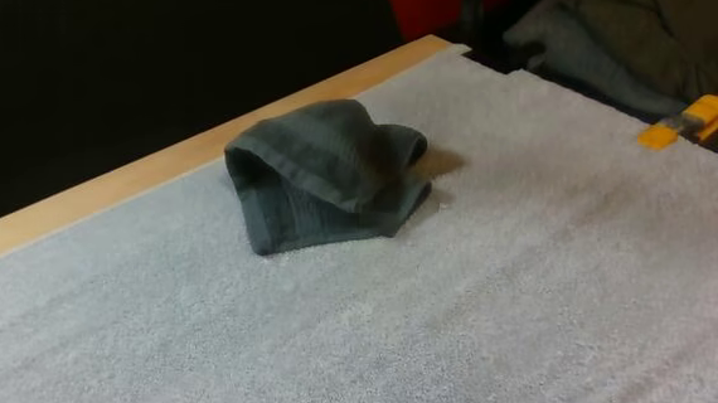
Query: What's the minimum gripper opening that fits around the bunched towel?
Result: 16.8 cm
